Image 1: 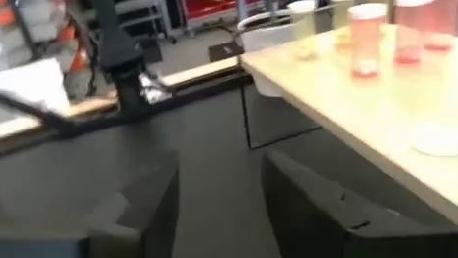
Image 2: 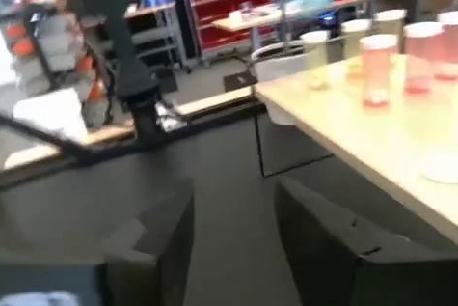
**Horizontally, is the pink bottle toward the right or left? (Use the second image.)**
right

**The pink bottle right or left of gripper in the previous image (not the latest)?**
right

